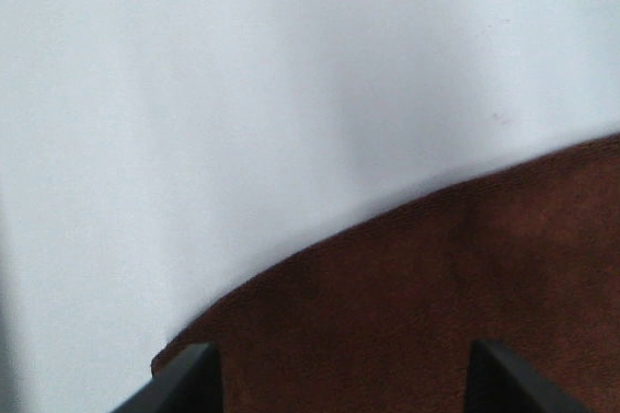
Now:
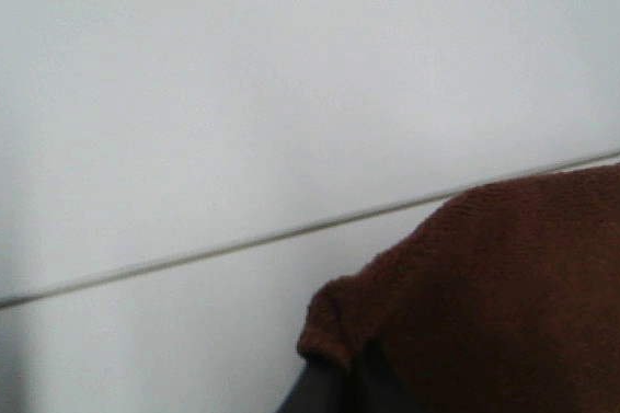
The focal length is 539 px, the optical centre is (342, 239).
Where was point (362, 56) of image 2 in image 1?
out of view
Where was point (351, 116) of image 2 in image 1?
out of view
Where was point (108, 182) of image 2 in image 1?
out of view
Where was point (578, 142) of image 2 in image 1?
out of view
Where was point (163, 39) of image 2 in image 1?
out of view
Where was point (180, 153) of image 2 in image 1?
out of view
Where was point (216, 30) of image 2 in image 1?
out of view
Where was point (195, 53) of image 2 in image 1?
out of view
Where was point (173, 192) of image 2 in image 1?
out of view
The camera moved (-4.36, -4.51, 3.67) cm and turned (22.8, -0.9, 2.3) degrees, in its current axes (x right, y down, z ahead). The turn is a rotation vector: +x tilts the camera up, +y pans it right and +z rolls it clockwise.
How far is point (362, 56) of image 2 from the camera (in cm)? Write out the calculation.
In image 1: out of view, so can't triangulate
Depth by eye ≈ 27.0 cm
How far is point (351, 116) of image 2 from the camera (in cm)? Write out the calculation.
In image 1: out of view, so can't triangulate
Depth by eye ≈ 25.5 cm
